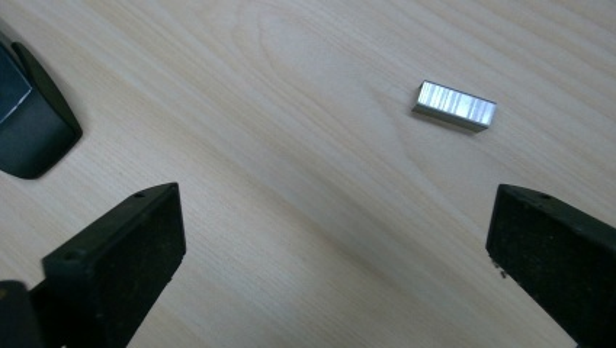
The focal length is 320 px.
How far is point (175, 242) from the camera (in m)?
0.083
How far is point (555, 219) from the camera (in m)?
0.069
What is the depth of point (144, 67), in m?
0.167
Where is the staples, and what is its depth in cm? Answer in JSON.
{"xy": [456, 105], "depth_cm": 14.3}
